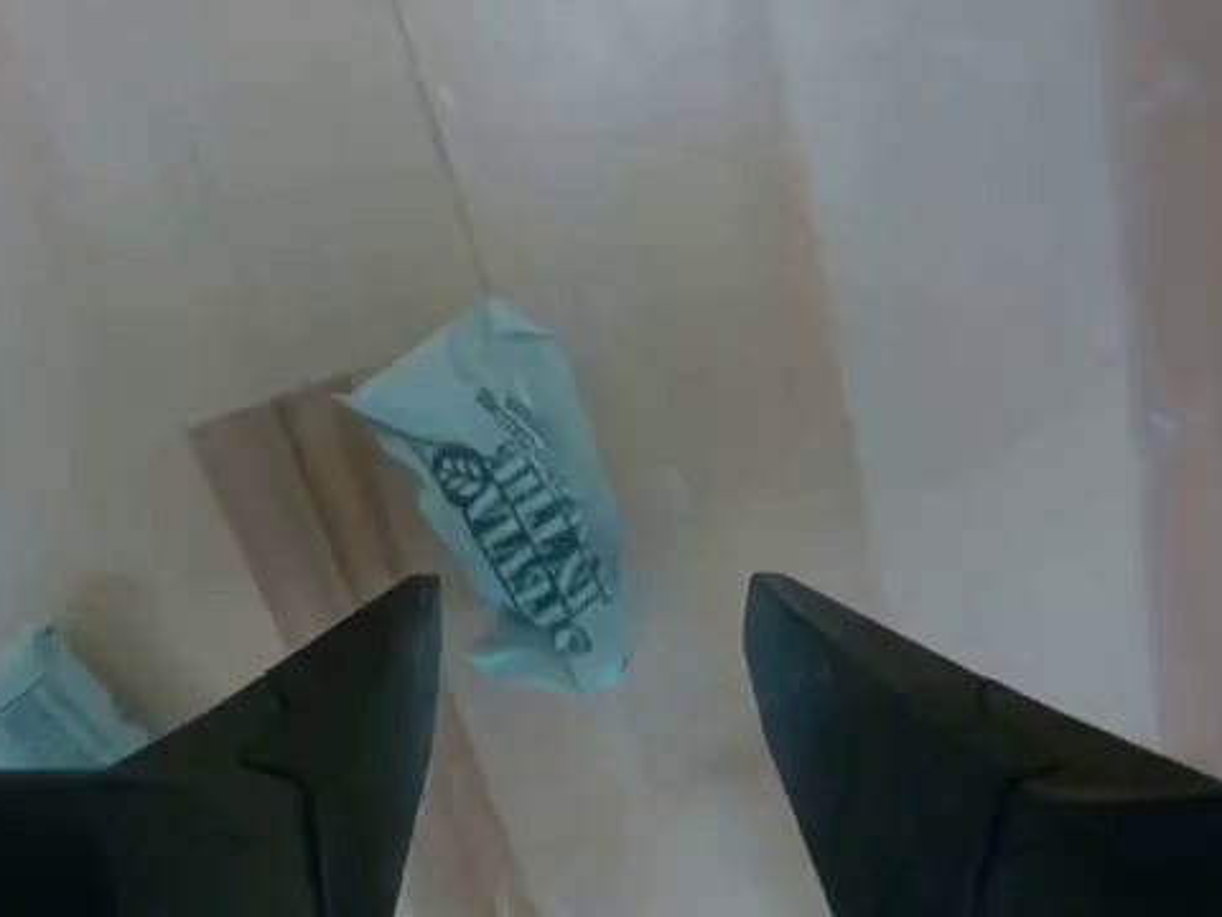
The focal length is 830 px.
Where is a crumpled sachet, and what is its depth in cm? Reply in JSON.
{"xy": [515, 510], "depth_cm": 10.7}
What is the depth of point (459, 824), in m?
0.132
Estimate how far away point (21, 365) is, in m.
0.103
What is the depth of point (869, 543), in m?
0.125
